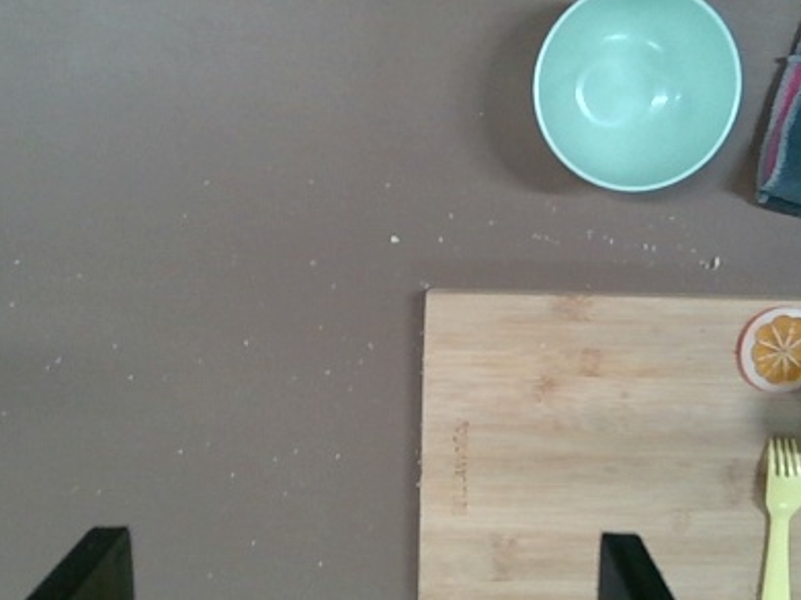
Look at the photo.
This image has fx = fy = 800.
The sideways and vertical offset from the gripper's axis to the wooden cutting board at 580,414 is 11.8 cm right and 8.3 cm down.
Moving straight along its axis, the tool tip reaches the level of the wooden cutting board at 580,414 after 35.7 cm.
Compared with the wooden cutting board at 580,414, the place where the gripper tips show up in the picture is lower.
